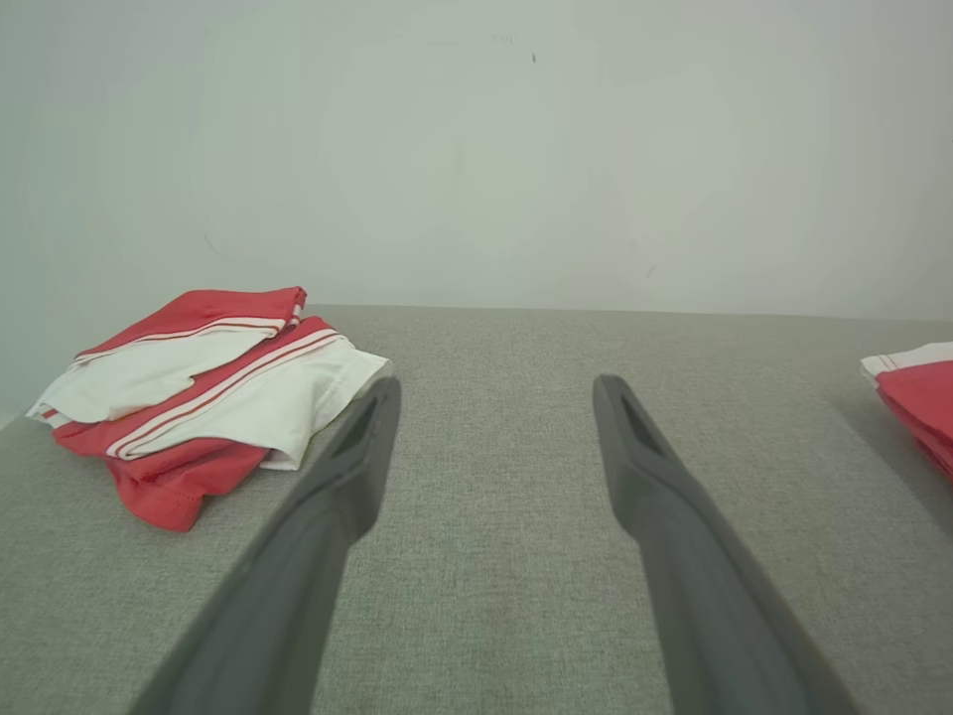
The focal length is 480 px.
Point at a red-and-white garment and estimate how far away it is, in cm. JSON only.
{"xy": [197, 400], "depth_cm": 29.4}
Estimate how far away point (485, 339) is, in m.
0.421
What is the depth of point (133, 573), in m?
0.218
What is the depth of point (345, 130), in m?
0.568
